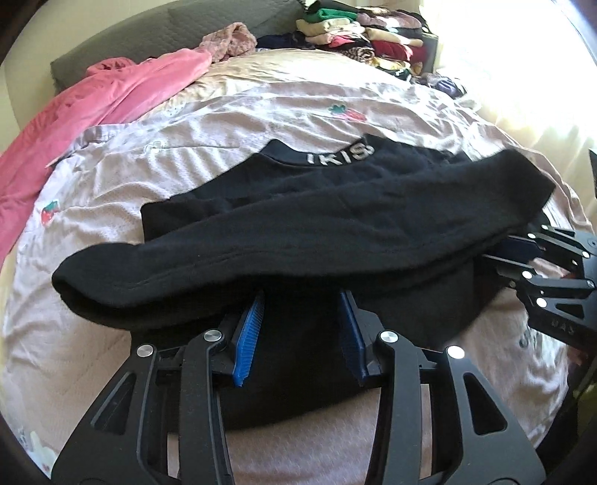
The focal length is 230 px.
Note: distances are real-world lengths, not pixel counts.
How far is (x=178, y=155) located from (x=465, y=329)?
350 millimetres

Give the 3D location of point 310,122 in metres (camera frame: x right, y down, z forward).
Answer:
(0.018, -0.172, 0.312)

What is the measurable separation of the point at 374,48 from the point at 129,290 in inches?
71.69

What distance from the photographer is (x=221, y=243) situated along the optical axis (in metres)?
0.12

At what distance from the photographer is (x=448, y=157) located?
0.826 ft

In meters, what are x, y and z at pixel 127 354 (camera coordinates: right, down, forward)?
(-0.127, 0.087, 0.119)

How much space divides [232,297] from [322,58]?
1.21m

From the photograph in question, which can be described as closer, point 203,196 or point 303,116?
point 203,196

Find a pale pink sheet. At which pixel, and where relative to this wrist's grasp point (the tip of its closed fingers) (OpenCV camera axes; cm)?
(209, 134), offset (-12.2, -17.7, 14.9)

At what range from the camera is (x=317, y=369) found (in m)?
0.11

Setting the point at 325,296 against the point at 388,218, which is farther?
the point at 388,218

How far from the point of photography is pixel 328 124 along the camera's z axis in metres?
0.31

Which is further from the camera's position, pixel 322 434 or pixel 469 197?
pixel 469 197

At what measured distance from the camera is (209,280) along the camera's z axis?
98 mm

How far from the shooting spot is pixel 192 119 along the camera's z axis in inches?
11.78

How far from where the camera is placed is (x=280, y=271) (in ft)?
0.35

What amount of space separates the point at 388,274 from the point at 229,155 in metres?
0.22

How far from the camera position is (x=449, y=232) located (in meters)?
0.14
